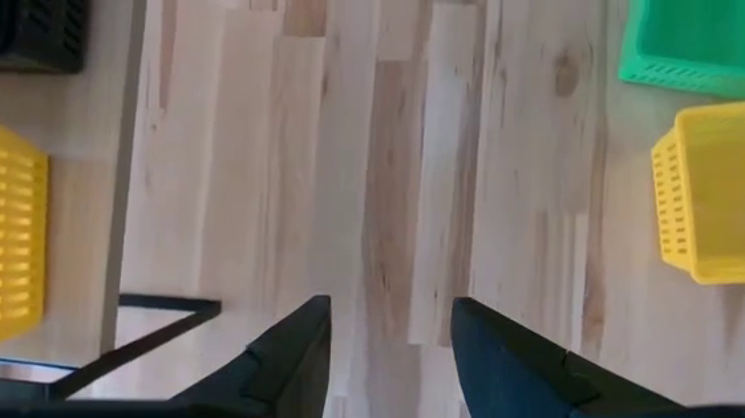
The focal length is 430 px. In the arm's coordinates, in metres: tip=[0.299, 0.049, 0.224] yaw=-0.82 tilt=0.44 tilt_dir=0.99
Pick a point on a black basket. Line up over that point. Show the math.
Black basket: at (28, 39)
Where the gripper would land: (409, 289)
Error right in the picture ≈ -0.157 m
Error up in the picture ≈ 0.112 m
Picture right, in the arm's axes = (cos(yaw), sin(yaw)) = (cos(-0.82), sin(-0.82)) = (0.682, -0.731)
Picture up, in the arm's axes = (-sin(yaw), cos(yaw)) = (0.731, 0.682)
Move = error right · picture right + error up · picture up = -0.157 · (0.682, -0.731) + 0.112 · (0.731, 0.682) = (-0.025, 0.191) m
Target = tip + move = (0.299, 0.049) + (-0.025, 0.191) = (0.274, 0.240) m
Length of the move = √((-0.025)² + 0.191²) = 0.193 m
Lined up before moving (within 0.02 m)? 0.193 ≥ 0.02, so no
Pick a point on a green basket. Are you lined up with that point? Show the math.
Green basket: at (700, 44)
Where the gripper would land: (409, 289)
Error right in the picture ≈ 0.229 m
Error up in the picture ≈ 0.188 m
Picture right, in the arm's axes = (cos(yaw), sin(yaw)) = (cos(-0.82), sin(-0.82)) = (0.682, -0.731)
Picture up, in the arm's axes = (-sin(yaw), cos(yaw)) = (0.731, 0.682)
Move = error right · picture right + error up · picture up = 0.229 · (0.682, -0.731) + 0.188 · (0.731, 0.682) = (0.294, -0.039) m
Target = tip + move = (0.299, 0.049) + (0.294, -0.039) = (0.593, 0.010) m
Length of the move = √(0.294² + (-0.039)²) = 0.297 m
Lined up (within 0.02 m)? 0.297 ≥ 0.02, so no
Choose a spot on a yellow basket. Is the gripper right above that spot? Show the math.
Yellow basket: at (719, 151)
Where the gripper would land: (409, 289)
Error right in the picture ≈ 0.237 m
Error up in the picture ≈ 0.103 m
Picture right, in the arm's axes = (cos(yaw), sin(yaw)) = (cos(-0.82), sin(-0.82)) = (0.682, -0.731)
Picture up, in the arm's axes = (-sin(yaw), cos(yaw)) = (0.731, 0.682)
Move = error right · picture right + error up · picture up = 0.237 · (0.682, -0.731) + 0.103 · (0.731, 0.682) = (0.237, -0.103) m
Target = tip + move = (0.299, 0.049) + (0.237, -0.103) = (0.536, -0.054) m
Length of the move = √(0.237² + (-0.103)²) = 0.258 m
Lined up (within 0.02 m)? 0.258 ≥ 0.02, so no
